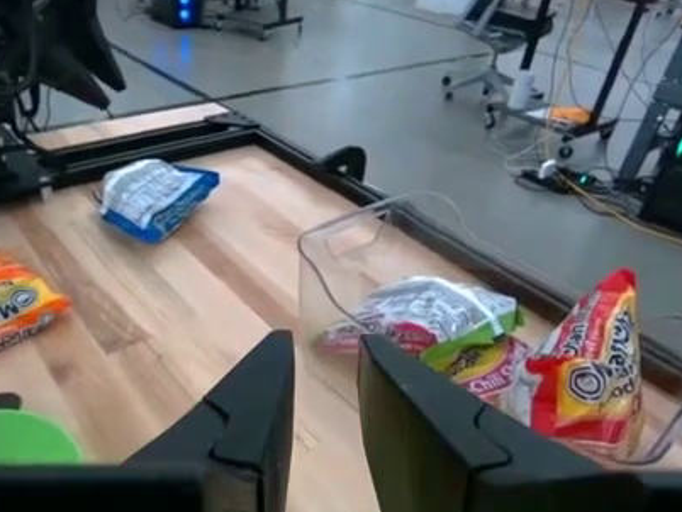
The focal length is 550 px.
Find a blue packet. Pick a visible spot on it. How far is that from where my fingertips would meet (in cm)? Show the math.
Where the fingertips would meet: at (329, 357), depth ≈ 10.9 cm
Blue packet: at (153, 190), depth ≈ 57.7 cm
Ahead = object depth − fingertip depth = 57.7 − 10.9 = 46.8 cm
Right of the fingertips ≈ -13.9 cm
Down from the fingertips ≈ -9.5 cm
Distance = √(ahead² + right² + down²) = √(46.8² + (-13.9)² + (-9.5)²) = 49.7 cm
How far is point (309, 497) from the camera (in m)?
0.353
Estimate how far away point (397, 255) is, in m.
0.597
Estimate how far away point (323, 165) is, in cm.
72.3
